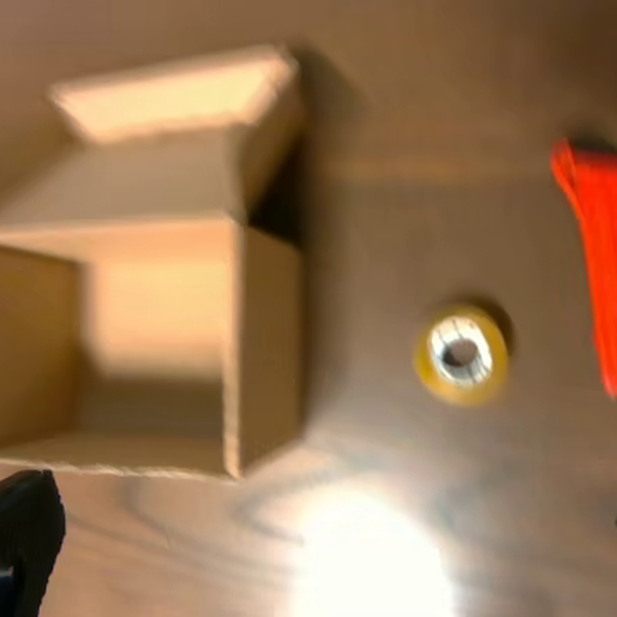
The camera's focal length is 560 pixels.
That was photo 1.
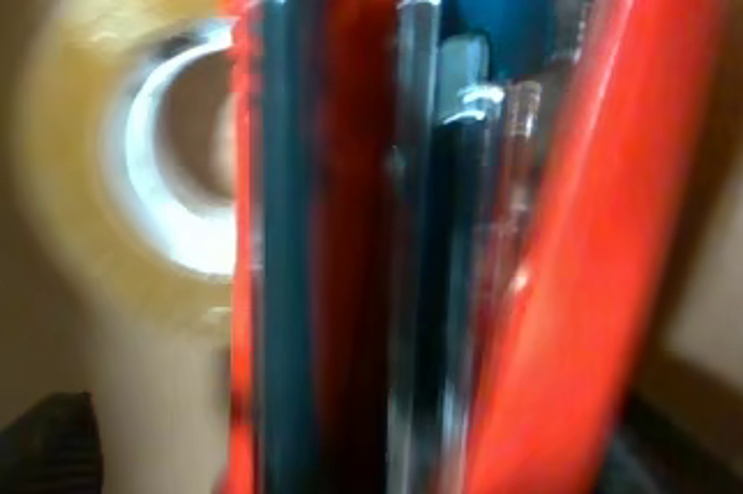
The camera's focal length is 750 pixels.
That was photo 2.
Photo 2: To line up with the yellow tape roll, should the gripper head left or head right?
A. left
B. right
A
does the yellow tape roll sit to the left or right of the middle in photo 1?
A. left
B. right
B
